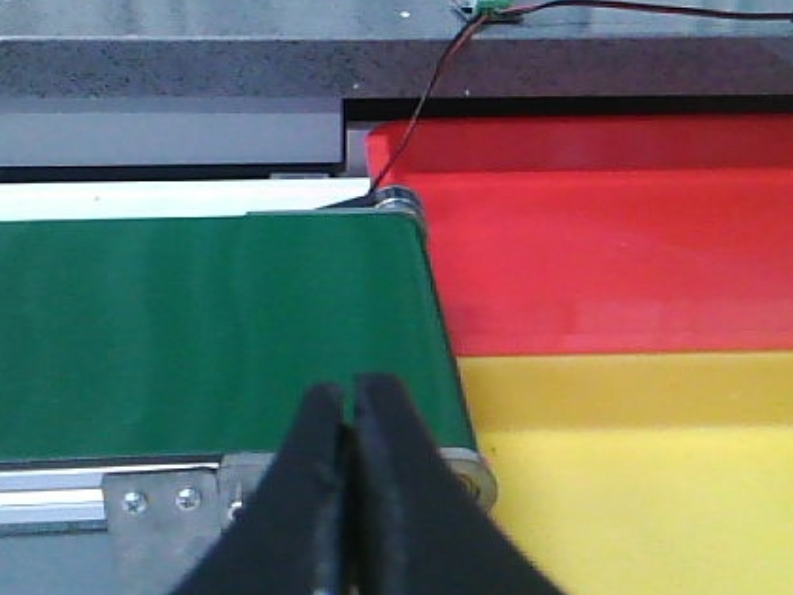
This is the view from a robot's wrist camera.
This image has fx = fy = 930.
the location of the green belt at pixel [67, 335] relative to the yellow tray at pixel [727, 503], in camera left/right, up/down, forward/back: 24 cm left, 6 cm up and 2 cm back
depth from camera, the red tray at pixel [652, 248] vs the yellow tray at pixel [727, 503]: farther
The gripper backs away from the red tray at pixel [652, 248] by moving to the left.
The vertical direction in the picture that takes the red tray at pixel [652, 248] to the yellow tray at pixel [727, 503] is down.
